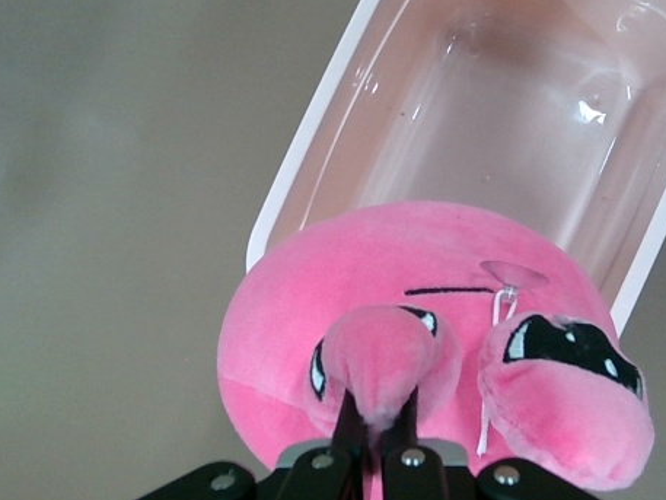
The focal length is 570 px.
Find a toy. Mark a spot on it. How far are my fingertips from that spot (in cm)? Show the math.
Where the fingertips would meet: pixel (381, 414), depth ~ 16.4 cm
Toy: pixel (534, 397), depth ~ 16.2 cm
Forward = object depth - fingertip depth = 16.2 - 16.4 = -0.2 cm
Right of the fingertips ~ 4.4 cm
Down from the fingertips ~ -0.6 cm
Distance = sqrt(forward**2 + right**2 + down**2) = sqrt((-0.2)**2 + 4.4**2 + (-0.6)**2) = 4.4 cm
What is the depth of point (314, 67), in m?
0.518
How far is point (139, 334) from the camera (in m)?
0.514
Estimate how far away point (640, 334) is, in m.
0.472
